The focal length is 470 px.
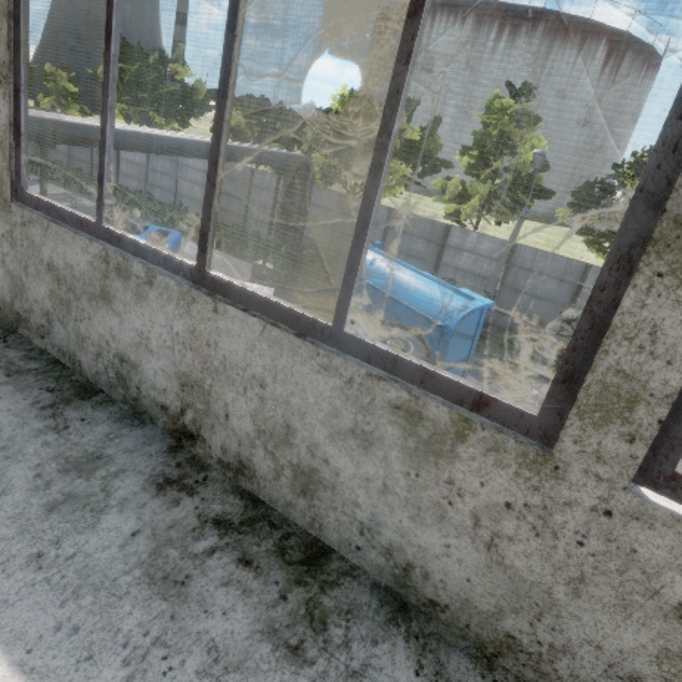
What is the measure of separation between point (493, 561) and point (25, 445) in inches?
77.4

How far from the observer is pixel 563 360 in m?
1.40

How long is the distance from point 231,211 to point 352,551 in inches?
1077

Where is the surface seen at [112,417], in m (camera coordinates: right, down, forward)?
(-1.16, 0.38, 2.38)

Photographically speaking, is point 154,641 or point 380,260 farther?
point 380,260

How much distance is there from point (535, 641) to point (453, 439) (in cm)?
70

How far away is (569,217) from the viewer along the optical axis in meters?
25.5

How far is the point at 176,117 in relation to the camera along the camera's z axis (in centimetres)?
3338

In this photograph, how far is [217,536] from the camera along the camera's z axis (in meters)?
1.90

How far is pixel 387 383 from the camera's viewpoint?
65.8 inches

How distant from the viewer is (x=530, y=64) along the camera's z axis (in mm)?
72685

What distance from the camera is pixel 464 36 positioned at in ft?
243

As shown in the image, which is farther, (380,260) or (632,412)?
(380,260)

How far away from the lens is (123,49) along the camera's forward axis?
2828 cm

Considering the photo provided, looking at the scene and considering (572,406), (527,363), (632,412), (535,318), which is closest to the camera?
(632,412)

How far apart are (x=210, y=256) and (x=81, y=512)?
44.7 inches

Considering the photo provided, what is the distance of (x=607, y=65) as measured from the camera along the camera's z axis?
74260 millimetres

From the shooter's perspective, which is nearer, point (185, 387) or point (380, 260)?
point (185, 387)

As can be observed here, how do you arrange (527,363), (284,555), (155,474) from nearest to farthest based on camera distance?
(284,555) → (155,474) → (527,363)

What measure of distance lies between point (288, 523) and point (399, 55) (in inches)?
71.2

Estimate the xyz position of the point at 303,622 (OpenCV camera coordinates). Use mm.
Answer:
(-134, 950, 1678)

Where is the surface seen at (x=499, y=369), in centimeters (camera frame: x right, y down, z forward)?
(548, 93, 1689)

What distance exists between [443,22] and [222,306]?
9133 cm
